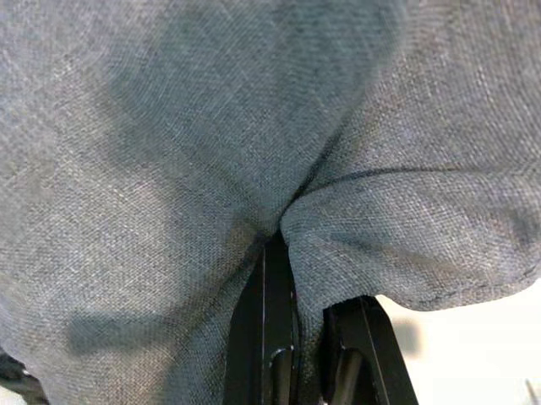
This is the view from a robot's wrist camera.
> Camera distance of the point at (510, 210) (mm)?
Approx. 63 mm
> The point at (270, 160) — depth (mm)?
Approx. 76 mm
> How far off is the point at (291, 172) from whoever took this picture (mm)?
Approx. 78 mm
